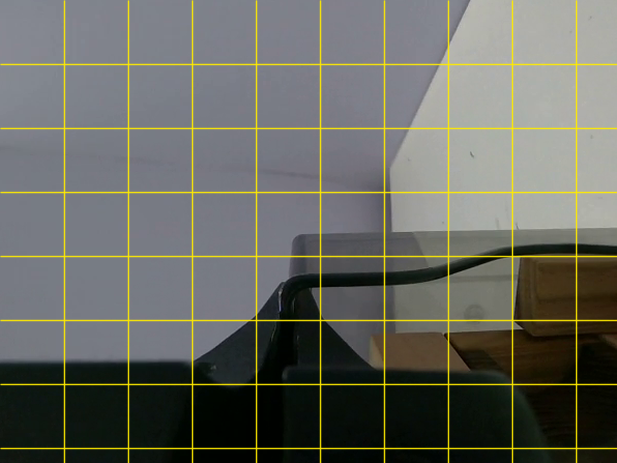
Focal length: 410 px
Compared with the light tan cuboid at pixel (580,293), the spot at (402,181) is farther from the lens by 460mm.
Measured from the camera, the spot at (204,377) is 38mm away.
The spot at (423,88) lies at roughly 533mm from the camera.
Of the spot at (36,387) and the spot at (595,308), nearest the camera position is the spot at (36,387).
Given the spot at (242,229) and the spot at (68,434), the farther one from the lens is the spot at (242,229).
